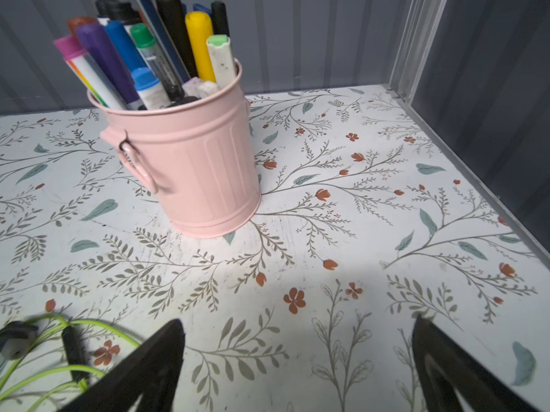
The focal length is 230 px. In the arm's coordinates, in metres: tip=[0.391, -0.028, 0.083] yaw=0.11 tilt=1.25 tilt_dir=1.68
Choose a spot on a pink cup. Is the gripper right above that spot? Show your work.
Pink cup: at (183, 148)
Going straight down, the gripper lands at: (301, 373)
Offset right in the image: about -0.071 m
Offset up in the image: about 0.083 m
Image right, in the arm's axes = (cos(yaw), sin(yaw)) = (cos(0.11), sin(0.11)) = (0.994, 0.110)
Image up, in the arm's axes = (-sin(yaw), cos(yaw)) = (-0.110, 0.994)
Move = offset right * image right + offset up * image up = -0.071 * (0.994, 0.110) + 0.083 * (-0.110, 0.994) = (-0.080, 0.075) m
New position = tip + move = (0.391, -0.028) + (-0.080, 0.075) = (0.311, 0.047) m
Length of the move = sqrt((-0.080)^2 + 0.075^2) = 0.110 m
Lined up (within 0.02 m)? 0.110 >= 0.02, so no
